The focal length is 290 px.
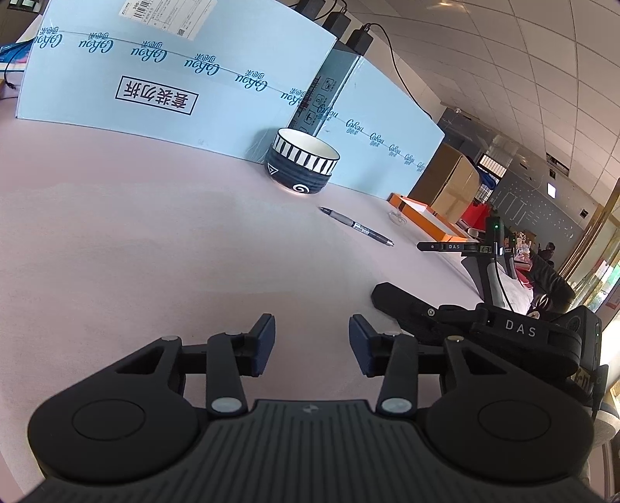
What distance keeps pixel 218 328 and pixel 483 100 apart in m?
5.68

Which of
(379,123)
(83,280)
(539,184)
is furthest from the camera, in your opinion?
(539,184)

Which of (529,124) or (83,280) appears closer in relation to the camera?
(83,280)

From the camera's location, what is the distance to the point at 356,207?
57.8 centimetres

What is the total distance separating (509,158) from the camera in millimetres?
5112

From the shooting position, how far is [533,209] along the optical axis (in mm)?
4833

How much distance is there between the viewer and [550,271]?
1.98 metres

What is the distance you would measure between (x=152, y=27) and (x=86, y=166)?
224 millimetres

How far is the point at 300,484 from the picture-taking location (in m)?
0.04

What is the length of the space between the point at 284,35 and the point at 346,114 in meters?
0.22

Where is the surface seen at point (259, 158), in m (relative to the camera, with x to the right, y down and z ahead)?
(-0.094, -0.171, 0.505)

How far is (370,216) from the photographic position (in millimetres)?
579

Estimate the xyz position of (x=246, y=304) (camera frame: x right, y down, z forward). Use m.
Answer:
(-0.047, 0.038, 0.206)

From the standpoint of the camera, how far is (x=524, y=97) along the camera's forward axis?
2763 millimetres

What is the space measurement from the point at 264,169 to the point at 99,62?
34.0 cm

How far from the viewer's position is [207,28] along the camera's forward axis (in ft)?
1.01

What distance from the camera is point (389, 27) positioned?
3.38 metres

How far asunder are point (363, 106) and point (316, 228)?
33.3 cm

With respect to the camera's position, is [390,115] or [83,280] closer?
[83,280]

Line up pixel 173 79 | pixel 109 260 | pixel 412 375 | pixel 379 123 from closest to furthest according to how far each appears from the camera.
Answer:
1. pixel 412 375
2. pixel 109 260
3. pixel 173 79
4. pixel 379 123

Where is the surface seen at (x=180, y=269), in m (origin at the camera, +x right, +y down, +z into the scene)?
(-0.096, 0.013, 0.198)

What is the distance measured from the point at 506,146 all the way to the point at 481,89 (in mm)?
2123

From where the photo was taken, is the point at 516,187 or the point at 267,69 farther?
the point at 516,187
